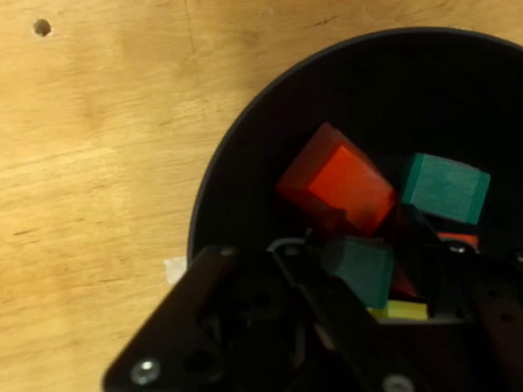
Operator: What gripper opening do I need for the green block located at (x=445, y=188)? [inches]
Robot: 1.4 inches
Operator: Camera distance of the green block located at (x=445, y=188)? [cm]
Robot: 17.6 centimetres
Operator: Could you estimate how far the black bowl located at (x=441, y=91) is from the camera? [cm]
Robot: 17.0 centimetres
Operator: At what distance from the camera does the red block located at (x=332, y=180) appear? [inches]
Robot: 6.3 inches
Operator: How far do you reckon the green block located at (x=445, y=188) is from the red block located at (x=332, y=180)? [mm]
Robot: 54 millimetres
